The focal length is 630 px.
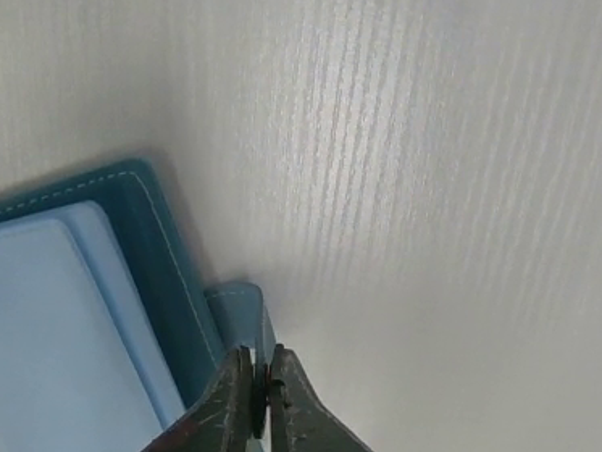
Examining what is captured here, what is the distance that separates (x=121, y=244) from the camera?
6.41 inches

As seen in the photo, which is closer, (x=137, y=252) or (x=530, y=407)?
(x=137, y=252)

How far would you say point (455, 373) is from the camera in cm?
19.5

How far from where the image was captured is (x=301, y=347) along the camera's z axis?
0.18 m

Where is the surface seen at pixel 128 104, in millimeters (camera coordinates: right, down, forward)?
(-41, -29, 153)

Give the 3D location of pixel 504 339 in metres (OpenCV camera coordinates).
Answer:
(0.062, 0.035, 0.193)

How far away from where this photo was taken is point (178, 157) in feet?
0.52

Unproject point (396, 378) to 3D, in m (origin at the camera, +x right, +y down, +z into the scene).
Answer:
(0.029, 0.047, 0.192)

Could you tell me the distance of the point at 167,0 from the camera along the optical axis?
14.7 centimetres

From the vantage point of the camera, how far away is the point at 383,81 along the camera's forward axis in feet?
0.53

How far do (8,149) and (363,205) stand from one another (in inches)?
3.56

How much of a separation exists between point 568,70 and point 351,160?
0.06 meters

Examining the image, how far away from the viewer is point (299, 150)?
16.3 centimetres

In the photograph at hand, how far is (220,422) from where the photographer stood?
0.10m

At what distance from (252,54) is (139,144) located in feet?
0.12

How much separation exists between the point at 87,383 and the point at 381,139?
104 mm

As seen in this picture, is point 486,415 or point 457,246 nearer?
point 457,246

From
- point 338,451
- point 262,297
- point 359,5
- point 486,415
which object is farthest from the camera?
point 486,415

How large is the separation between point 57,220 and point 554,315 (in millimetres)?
145

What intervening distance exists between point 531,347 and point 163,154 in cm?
12.5

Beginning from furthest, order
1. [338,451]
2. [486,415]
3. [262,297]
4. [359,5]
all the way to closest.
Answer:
[486,415]
[262,297]
[359,5]
[338,451]

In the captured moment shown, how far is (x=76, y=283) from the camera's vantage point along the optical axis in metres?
0.16

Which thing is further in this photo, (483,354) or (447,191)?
(483,354)
